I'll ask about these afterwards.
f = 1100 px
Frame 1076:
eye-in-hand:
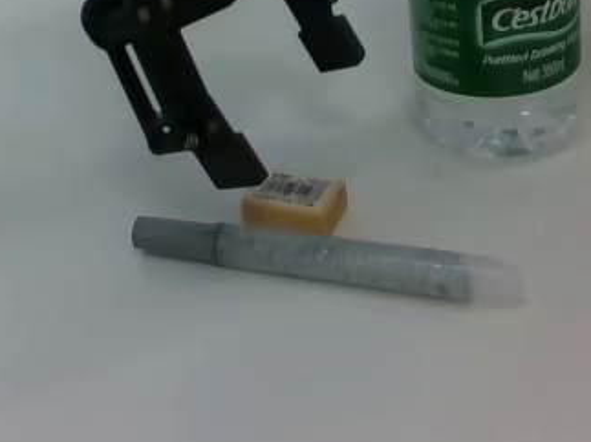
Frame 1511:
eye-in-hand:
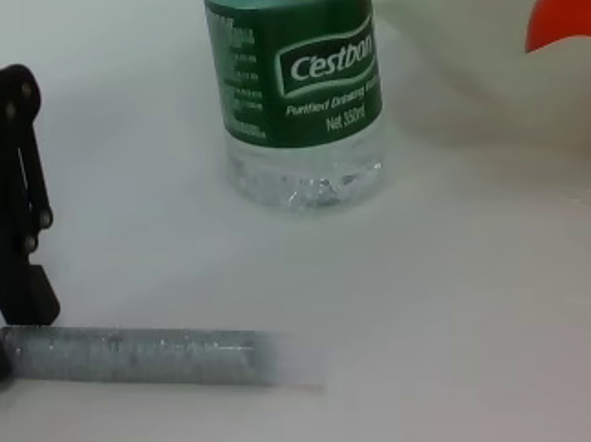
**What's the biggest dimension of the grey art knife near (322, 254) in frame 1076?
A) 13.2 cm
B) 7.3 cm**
A

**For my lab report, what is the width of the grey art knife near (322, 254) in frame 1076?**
1.6 cm.

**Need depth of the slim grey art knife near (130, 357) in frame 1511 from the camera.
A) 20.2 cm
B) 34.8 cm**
B

